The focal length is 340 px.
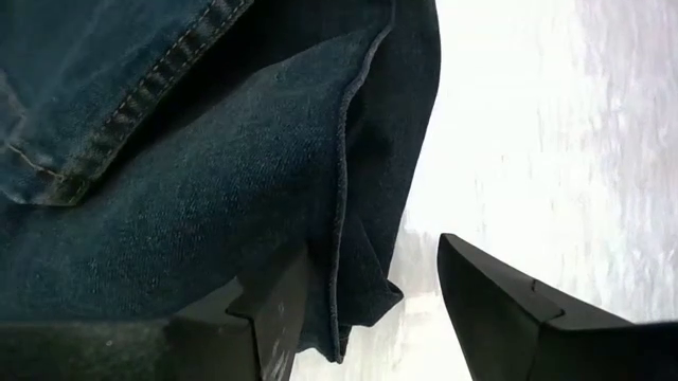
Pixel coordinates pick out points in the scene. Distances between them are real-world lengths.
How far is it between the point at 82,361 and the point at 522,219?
0.647 ft

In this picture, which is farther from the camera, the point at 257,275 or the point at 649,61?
the point at 649,61

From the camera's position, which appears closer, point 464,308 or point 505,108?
point 464,308

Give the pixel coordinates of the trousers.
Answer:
(212, 181)

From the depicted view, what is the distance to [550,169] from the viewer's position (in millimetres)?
189

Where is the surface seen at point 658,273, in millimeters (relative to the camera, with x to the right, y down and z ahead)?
(165, 42, 177)

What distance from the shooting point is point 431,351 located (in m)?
0.181

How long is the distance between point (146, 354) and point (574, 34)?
0.253 metres

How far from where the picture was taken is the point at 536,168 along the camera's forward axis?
0.623ft

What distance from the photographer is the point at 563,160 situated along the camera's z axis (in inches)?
7.46

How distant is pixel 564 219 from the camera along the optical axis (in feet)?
0.606

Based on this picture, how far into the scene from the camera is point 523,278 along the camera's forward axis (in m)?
0.075

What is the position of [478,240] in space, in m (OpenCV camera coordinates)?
(0.076, 0.027, 0.187)

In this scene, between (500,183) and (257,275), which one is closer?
(257,275)

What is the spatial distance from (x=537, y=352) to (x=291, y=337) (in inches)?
2.11

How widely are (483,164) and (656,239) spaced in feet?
0.314

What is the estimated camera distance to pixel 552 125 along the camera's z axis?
0.193m

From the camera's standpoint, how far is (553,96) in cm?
19.5
